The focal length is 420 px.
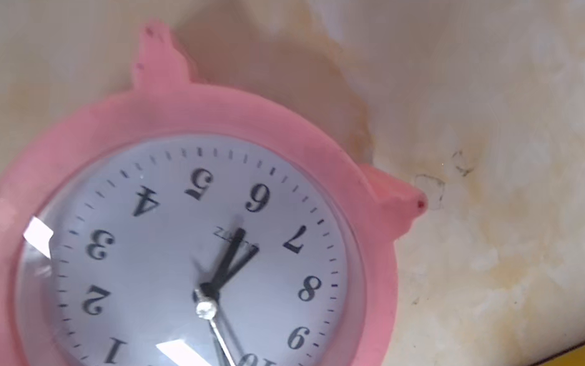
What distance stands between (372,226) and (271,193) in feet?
0.086

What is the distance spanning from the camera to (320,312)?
114 mm

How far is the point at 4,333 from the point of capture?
0.300 ft

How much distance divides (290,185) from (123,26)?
63 millimetres

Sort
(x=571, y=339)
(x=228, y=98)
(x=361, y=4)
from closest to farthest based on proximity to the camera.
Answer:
(x=228, y=98), (x=361, y=4), (x=571, y=339)

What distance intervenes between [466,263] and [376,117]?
0.065 m

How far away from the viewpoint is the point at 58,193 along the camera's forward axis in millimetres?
91

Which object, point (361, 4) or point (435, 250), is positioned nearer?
point (361, 4)

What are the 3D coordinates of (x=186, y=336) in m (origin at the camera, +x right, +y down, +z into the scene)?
(-0.029, 0.039, 0.109)

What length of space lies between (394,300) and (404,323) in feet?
0.178

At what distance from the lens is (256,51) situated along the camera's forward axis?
12.9cm

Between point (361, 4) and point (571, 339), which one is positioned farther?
point (571, 339)

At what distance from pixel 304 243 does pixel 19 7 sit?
3.70 inches

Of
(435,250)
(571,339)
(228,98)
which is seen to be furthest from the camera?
(571,339)

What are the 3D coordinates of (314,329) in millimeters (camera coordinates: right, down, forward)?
(6, 39, 115)

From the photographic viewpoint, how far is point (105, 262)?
0.329 feet

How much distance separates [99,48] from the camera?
0.121m

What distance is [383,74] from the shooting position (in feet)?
0.450

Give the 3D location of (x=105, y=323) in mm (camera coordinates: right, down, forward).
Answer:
(-47, 34, 103)

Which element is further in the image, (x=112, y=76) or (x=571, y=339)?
(x=571, y=339)

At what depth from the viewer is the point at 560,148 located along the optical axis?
0.155 meters

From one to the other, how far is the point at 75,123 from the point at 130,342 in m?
0.054

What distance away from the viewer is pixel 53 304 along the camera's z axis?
0.315ft
